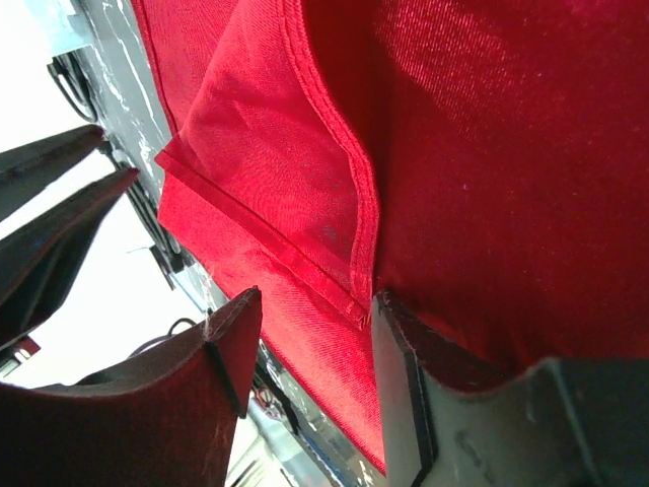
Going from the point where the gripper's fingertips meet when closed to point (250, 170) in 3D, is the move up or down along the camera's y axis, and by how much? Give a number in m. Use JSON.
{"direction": "up", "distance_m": 0.049}

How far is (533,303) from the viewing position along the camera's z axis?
0.297 feet

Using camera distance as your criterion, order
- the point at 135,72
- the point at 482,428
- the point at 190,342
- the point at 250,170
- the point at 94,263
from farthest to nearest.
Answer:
the point at 94,263
the point at 135,72
the point at 250,170
the point at 190,342
the point at 482,428

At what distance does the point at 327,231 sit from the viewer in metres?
0.154

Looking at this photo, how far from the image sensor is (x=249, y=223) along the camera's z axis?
200 mm

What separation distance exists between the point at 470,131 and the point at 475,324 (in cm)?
5.2

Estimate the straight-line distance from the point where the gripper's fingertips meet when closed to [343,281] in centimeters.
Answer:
1.8

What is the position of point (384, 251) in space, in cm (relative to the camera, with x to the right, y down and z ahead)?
(1.8, 0.2, 12.9)

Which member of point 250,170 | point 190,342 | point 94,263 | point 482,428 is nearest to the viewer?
point 482,428

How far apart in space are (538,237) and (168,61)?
180 millimetres

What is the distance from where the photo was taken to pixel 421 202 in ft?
0.346

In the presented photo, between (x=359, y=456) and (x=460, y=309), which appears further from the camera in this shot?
(x=359, y=456)

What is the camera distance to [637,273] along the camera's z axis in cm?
6.9

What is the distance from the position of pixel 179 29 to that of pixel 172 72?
3.2cm

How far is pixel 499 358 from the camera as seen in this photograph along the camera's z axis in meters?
0.109

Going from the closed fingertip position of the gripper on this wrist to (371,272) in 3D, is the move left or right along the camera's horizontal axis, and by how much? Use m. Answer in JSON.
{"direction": "right", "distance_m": 0.019}

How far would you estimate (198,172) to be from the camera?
226 mm

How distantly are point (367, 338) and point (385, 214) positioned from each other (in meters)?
0.064

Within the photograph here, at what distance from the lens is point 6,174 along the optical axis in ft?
0.512

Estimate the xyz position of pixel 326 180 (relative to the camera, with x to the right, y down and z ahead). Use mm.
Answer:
(1, -20, 137)

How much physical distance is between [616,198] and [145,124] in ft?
1.039

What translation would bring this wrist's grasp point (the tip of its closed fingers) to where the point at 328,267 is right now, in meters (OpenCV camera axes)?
(0.005, -0.010, 0.018)

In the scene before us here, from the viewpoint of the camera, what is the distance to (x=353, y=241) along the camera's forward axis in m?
0.142

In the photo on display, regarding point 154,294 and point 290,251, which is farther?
point 154,294

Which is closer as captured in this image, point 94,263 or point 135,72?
point 135,72

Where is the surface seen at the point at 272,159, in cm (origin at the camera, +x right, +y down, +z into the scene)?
(-1.9, -3.0, 16.0)

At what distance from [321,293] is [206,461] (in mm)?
96
